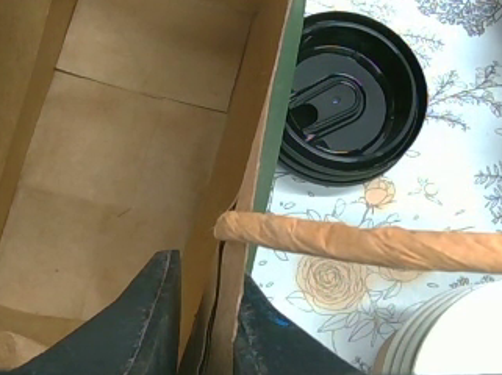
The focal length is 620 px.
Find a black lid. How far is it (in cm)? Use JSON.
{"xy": [360, 88], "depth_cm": 34.0}
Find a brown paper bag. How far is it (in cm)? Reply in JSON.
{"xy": [5, 22], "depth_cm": 25.0}
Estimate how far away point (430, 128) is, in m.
0.360
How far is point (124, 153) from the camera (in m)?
0.317
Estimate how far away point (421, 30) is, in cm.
37.4
